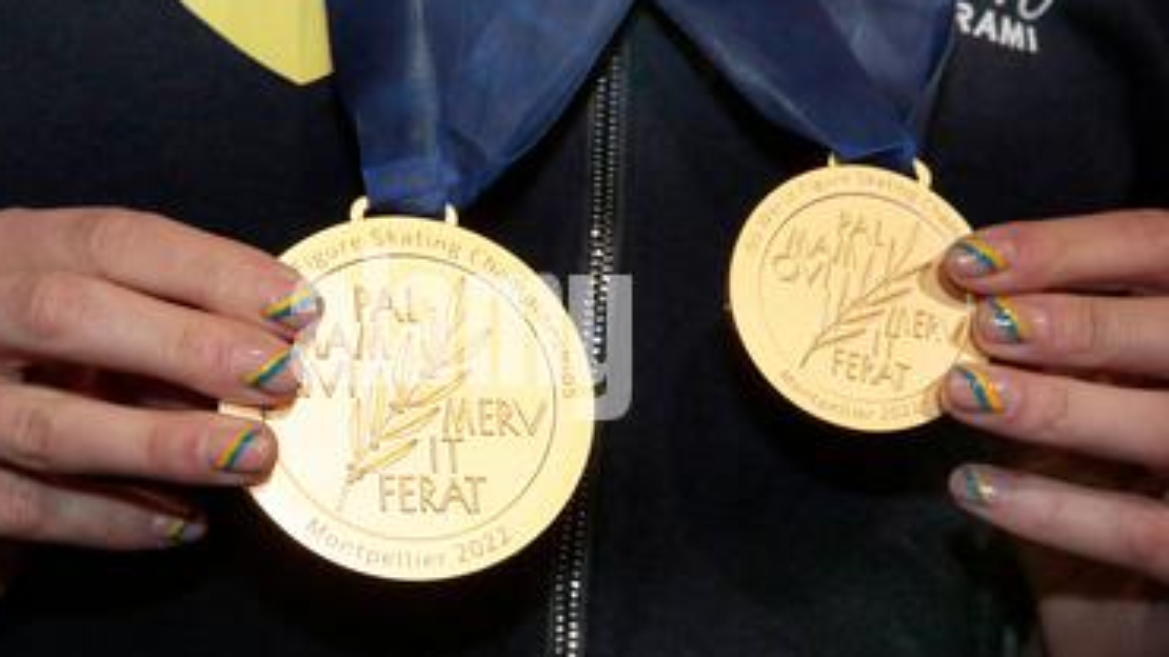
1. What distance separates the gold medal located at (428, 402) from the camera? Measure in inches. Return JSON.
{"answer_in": 18}
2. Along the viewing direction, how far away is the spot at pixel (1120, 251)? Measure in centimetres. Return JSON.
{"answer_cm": 46}
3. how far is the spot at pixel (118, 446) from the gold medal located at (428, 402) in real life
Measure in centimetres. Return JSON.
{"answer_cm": 7}
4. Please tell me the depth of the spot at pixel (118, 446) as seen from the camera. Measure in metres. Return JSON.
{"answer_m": 0.43}
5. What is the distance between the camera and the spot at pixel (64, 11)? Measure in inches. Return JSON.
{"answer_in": 20}
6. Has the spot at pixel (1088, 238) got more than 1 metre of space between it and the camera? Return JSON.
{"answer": false}
